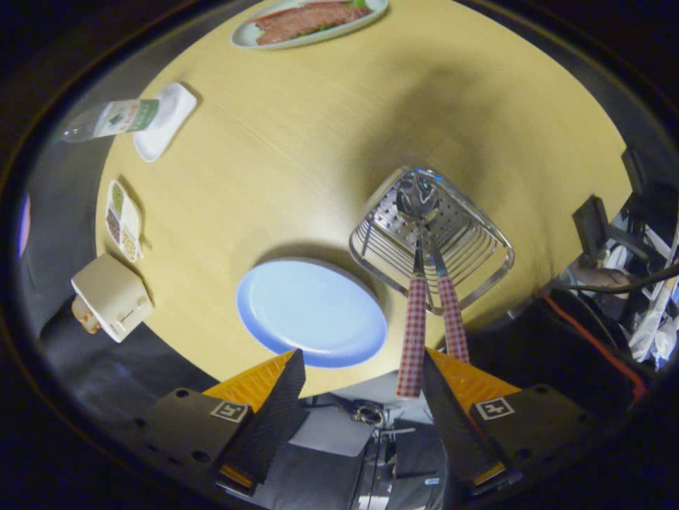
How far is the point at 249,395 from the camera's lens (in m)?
0.08

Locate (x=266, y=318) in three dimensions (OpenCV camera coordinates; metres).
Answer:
(-0.107, 0.102, 0.312)

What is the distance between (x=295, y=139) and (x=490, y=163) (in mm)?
201

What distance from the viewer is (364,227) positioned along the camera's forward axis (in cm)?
22.9

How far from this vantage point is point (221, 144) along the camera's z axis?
0.23 meters

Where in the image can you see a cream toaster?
(112, 297)

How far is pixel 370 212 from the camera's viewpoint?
216 millimetres

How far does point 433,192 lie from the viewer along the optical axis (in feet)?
0.63

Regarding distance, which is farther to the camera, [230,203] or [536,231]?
[230,203]

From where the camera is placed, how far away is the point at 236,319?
0.34 m

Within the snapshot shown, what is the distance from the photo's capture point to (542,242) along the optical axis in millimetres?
188

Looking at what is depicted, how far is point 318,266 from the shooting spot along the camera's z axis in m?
0.23

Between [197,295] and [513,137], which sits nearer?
[513,137]

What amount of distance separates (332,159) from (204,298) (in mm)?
321

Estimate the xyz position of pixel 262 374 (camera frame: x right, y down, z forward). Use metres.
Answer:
(-0.044, 0.072, 0.104)

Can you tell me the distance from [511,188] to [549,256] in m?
0.11

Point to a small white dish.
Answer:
(165, 122)

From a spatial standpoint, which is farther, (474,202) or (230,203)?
(230,203)

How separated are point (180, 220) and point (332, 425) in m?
0.91

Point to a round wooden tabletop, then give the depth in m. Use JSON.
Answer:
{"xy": [332, 127], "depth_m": 0.202}
